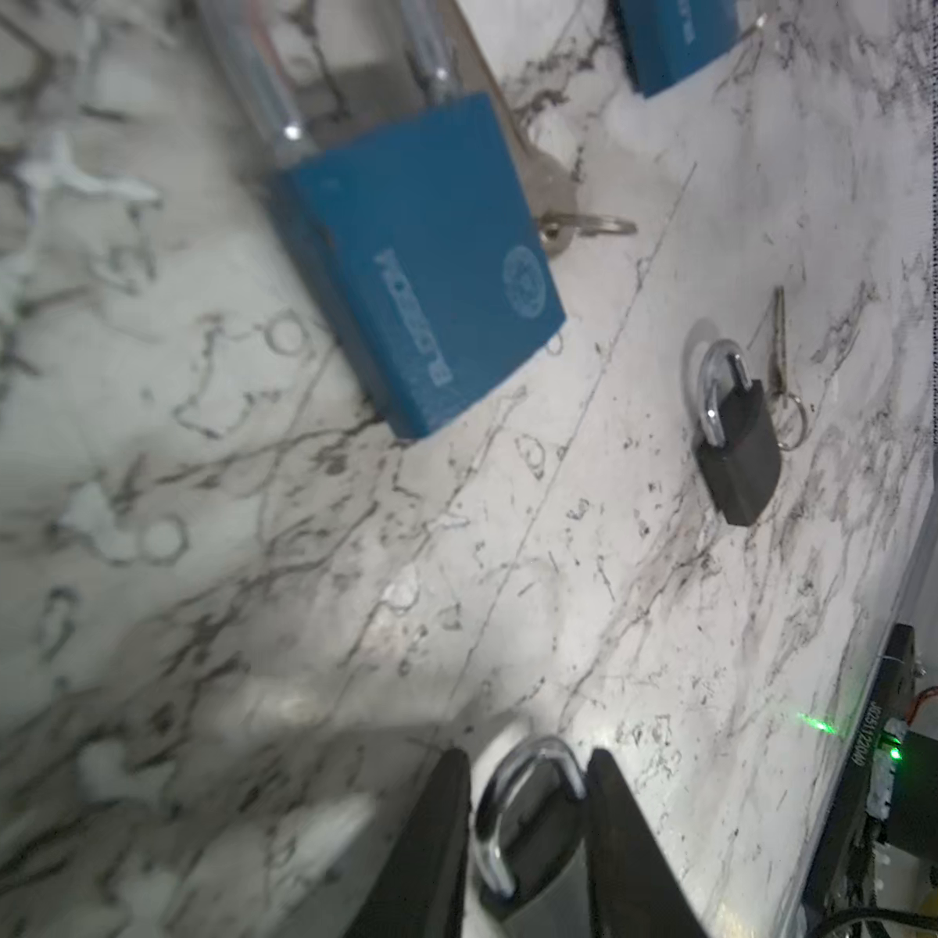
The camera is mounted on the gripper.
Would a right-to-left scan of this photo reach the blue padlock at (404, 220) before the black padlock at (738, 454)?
no
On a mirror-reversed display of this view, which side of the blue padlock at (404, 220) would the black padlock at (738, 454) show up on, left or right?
left
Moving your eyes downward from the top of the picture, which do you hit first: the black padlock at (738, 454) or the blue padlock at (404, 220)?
the blue padlock
